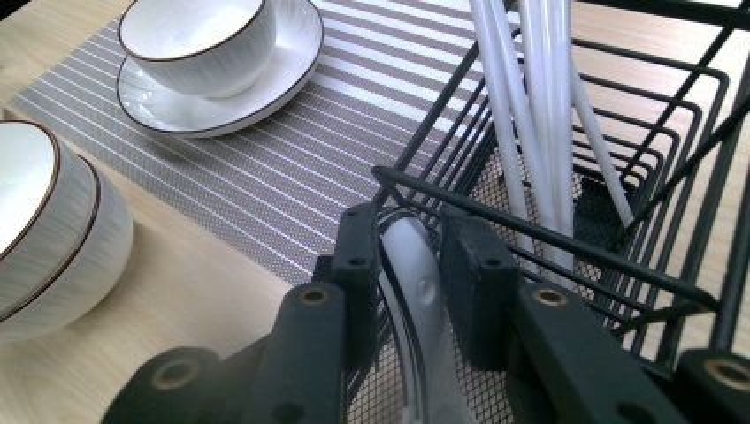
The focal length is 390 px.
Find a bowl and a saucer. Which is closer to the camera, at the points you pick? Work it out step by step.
Bowl: pixel (221, 45), depth ≈ 25.6 cm
Saucer: pixel (176, 113), depth ≈ 32.5 cm
Comparison: 25.6 < 32.5
Closer to the camera: bowl
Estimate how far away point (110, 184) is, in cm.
23.4
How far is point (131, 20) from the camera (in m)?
0.29
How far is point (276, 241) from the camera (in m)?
0.26
